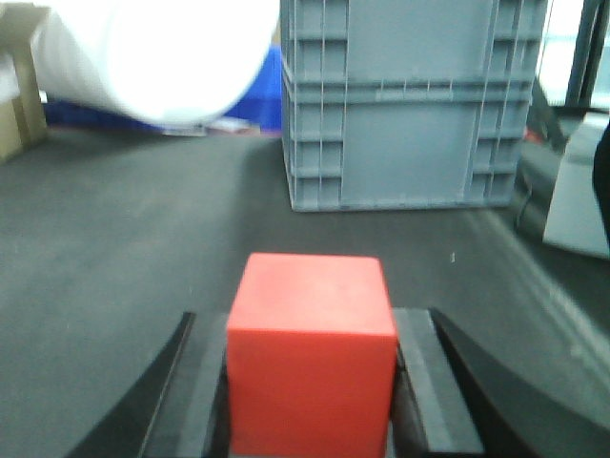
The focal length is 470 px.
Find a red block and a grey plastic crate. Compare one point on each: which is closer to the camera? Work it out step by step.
Red block: at (312, 329), depth ≈ 9.0 cm
Grey plastic crate: at (335, 40), depth ≈ 73.2 cm
Comparison: 9.0 < 73.2
Closer: red block
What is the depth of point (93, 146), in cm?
124.1
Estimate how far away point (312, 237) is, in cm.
74.3
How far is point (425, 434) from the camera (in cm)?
7.7
